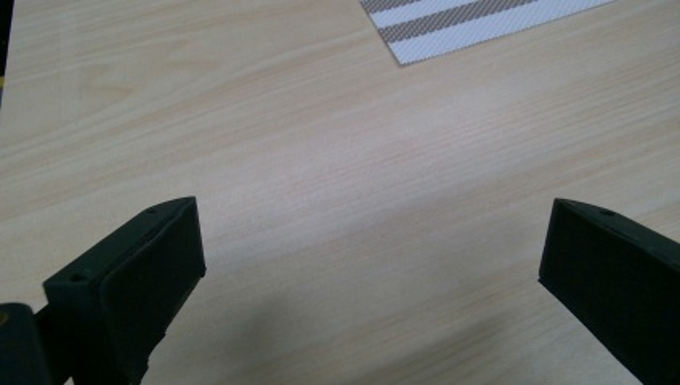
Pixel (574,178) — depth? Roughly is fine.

12 cm

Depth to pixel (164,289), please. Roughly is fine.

7 cm

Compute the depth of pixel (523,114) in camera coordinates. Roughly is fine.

14 cm

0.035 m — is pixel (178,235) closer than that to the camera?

No

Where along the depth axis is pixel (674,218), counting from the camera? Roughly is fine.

11 cm

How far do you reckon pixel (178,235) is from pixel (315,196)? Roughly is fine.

6 cm

